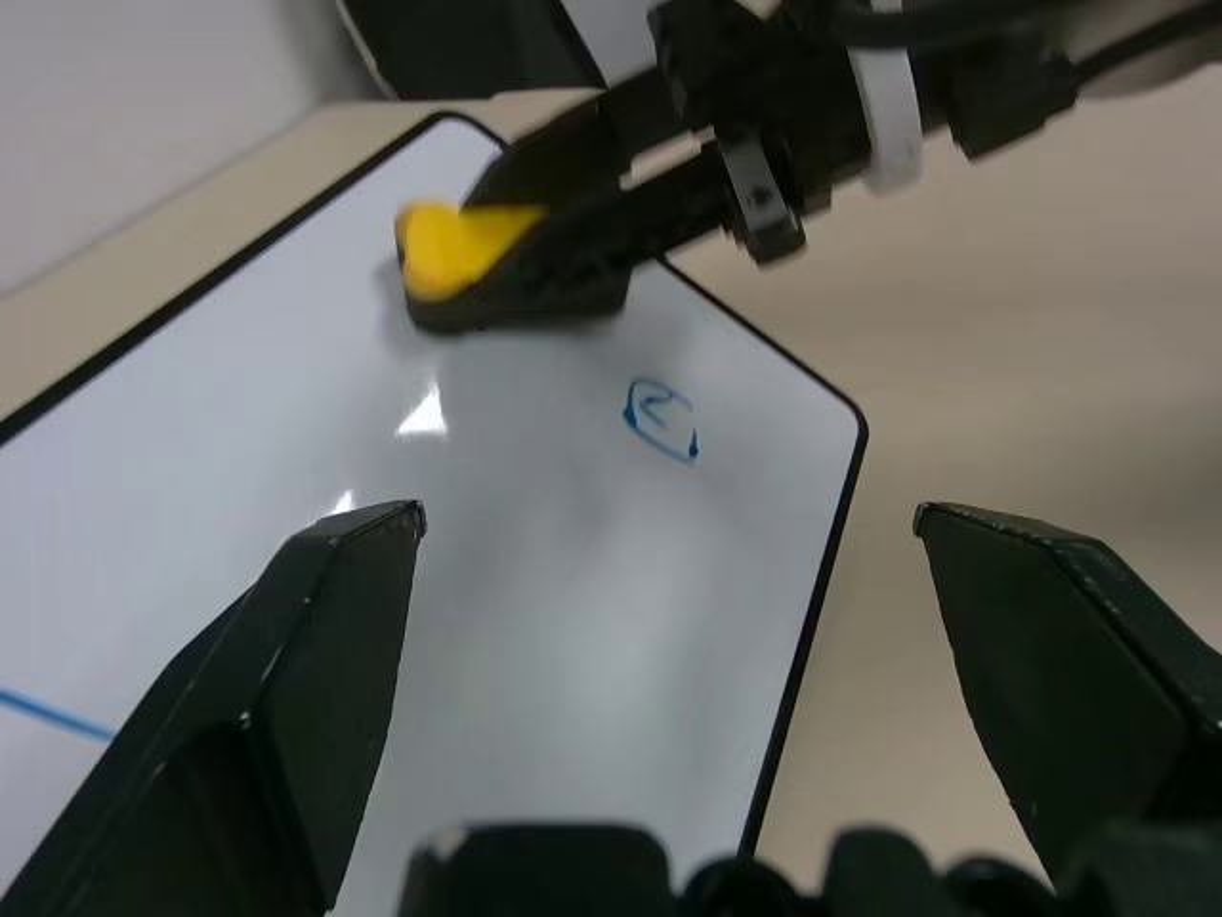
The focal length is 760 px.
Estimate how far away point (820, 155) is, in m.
0.173
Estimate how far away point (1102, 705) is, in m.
0.068
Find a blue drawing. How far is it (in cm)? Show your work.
Position in the image: (661, 419)
Edge pixels: (627, 394), (698, 441)
Span in pixels = √((698 − 627)² + (441 − 394)²) = 85 px
Physical span ≈ 2.8 cm
Distance from the camera = focal length × physical span / span in pixels = 760 × 2.8 / 85 = 25.0 cm
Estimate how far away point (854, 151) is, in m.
0.173
